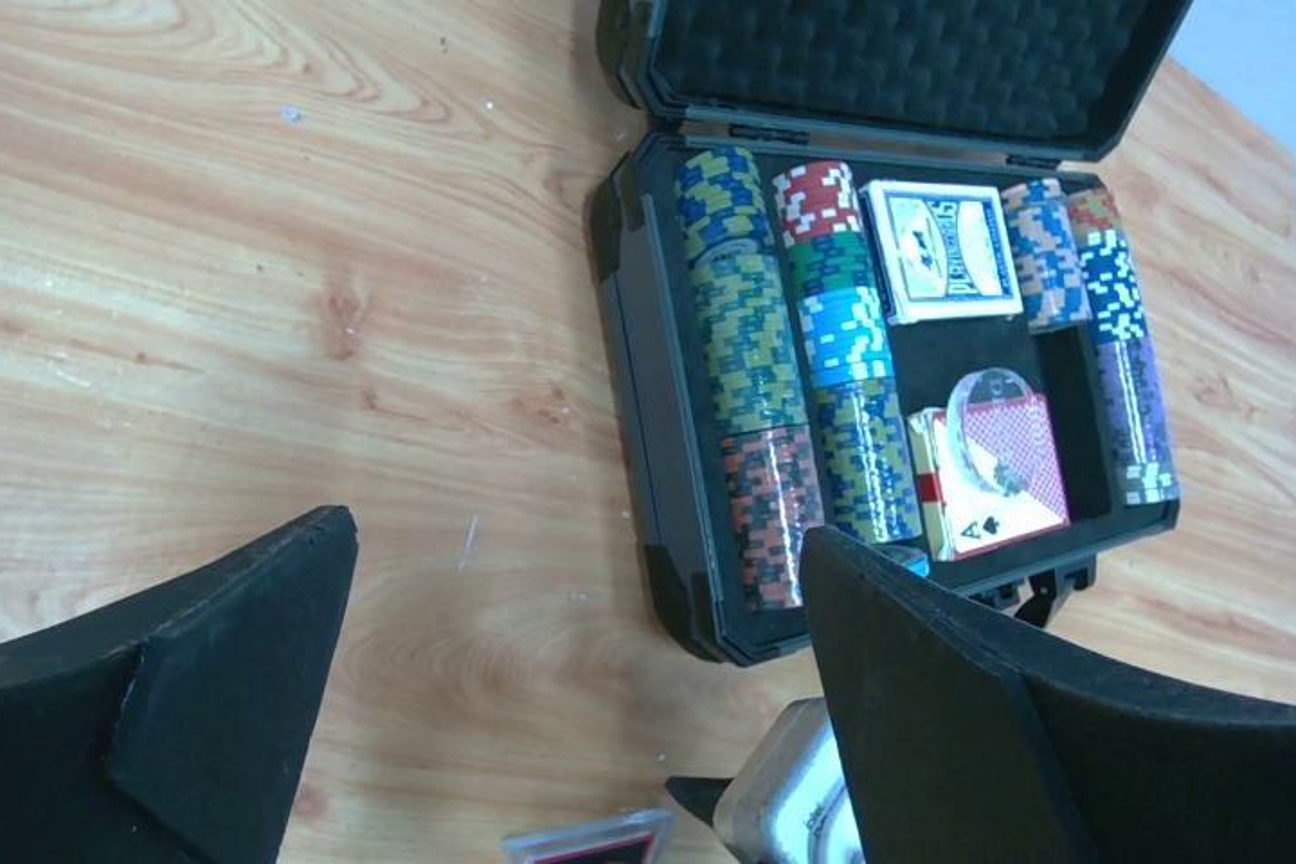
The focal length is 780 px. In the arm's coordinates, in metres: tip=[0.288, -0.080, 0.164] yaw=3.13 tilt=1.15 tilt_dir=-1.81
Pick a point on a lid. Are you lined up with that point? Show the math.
Lid: pixel (1017, 76)
Where the gripper would land if it went straight down: (388, 572)
Offset right in the picture ≈ 0.293 m
Offset up in the picture ≈ 0.267 m
Picture right, in the arm's axes = (cos(yaw), sin(yaw)) = (cos(3.13), sin(3.13)) = (-1.000, 0.012)
Picture up, in the arm's axes = (-sin(yaw), cos(yaw)) = (-0.012, -1.000)
Move = offset right × picture right + offset up × picture up = 0.293 × (-1.000, 0.012) + 0.267 × (-0.012, -1.000) = (-0.296, -0.263) m
New position = tip + move = (0.288, -0.080) + (-0.296, -0.263) = (-0.008, -0.343) m
Distance to move = √((-0.296)² + (-0.263)²) = 0.396 m
Lined up (within 0.02 m)? 0.396 ≥ 0.02, so no
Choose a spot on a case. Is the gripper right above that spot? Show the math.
Case: pixel (944, 90)
Where the gripper would land if it went straight down: (388, 572)
Offset right in the picture ≈ 0.243 m
Offset up in the picture ≈ 0.246 m
Picture right, in the arm's axes = (cos(yaw), sin(yaw)) = (cos(3.13), sin(3.13)) = (-1.000, 0.012)
Picture up, in the arm's axes = (-sin(yaw), cos(yaw)) = (-0.012, -1.000)
Move = offset right × picture right + offset up × picture up = 0.243 × (-1.000, 0.012) + 0.246 × (-0.012, -1.000) = (-0.246, -0.243) m
New position = tip + move = (0.288, -0.080) + (-0.246, -0.243) = (0.042, -0.323) m
Distance to move = √((-0.246)² + (-0.243)²) = 0.346 m
Lined up (within 0.02 m)? 0.346 ≥ 0.02, so no
